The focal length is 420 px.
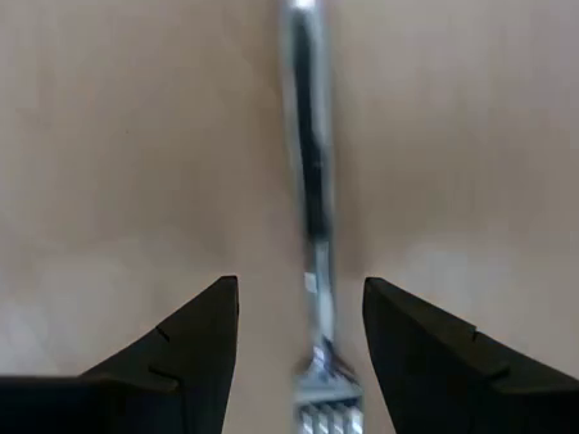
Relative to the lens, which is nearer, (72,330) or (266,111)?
(266,111)

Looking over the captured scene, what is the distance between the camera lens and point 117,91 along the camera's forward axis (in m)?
0.098

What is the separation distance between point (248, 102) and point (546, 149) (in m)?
0.072

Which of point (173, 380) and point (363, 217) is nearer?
point (173, 380)

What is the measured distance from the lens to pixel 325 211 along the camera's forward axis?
0.356 feet

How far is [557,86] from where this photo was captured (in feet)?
0.316

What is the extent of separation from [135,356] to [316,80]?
0.228 feet

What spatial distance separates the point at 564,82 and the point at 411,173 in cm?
3.8

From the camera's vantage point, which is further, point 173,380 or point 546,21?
point 546,21

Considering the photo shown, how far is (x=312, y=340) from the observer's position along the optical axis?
12.4cm

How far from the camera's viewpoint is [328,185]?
106 mm

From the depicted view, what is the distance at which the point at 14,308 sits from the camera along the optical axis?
0.400 ft

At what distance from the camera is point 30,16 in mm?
92

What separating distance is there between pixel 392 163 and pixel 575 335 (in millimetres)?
74

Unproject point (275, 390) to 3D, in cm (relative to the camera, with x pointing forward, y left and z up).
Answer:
(13.2, 0.5, -5.5)

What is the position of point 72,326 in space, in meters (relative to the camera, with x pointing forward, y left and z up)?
(0.125, 0.067, -0.034)

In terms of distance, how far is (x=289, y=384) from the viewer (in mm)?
130

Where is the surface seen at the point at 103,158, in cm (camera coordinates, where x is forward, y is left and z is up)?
(10.4, 4.8, 1.5)

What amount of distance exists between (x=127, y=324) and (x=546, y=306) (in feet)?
0.395

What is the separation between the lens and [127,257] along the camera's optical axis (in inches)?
4.52

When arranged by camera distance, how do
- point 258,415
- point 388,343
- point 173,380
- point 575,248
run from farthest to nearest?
point 258,415, point 575,248, point 388,343, point 173,380

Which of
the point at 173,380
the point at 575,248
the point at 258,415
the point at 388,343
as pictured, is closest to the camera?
the point at 173,380

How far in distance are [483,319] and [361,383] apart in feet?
0.133
